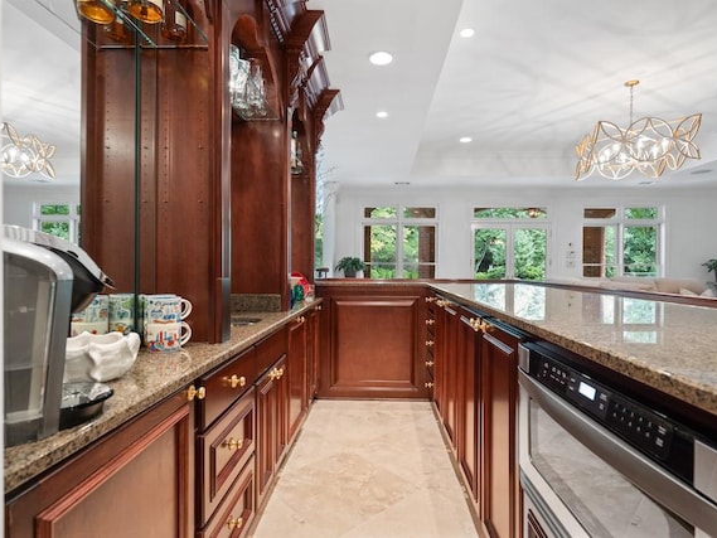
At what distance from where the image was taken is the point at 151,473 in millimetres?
904

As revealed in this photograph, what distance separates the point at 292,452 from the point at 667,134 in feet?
20.3

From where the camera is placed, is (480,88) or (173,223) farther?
(480,88)

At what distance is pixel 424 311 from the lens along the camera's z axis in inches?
132

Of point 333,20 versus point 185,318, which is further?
point 333,20

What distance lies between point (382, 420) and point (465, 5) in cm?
285

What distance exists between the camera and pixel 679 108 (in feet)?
16.6

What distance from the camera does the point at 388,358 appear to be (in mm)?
3390

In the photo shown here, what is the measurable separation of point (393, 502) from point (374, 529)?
0.75 ft

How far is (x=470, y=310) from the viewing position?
5.99ft

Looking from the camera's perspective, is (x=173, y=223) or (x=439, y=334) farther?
(x=439, y=334)

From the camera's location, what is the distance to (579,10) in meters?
3.06

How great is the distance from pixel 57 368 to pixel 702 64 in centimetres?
518

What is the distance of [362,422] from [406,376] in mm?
585

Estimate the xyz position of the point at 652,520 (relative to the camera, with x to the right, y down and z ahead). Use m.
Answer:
(0.41, 0.36, 0.62)

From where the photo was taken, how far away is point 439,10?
231cm

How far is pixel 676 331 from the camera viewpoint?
0.93m

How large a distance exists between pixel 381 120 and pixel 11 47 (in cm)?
363

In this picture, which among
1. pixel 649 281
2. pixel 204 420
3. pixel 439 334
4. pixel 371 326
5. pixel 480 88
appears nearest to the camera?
pixel 204 420

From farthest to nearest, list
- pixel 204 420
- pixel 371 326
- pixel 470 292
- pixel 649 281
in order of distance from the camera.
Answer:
pixel 649 281
pixel 371 326
pixel 470 292
pixel 204 420

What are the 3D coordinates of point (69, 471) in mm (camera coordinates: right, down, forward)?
(-417, 294, 657)

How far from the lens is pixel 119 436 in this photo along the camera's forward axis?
2.55ft

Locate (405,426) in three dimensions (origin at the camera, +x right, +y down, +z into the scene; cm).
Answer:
(31, 102, 290)
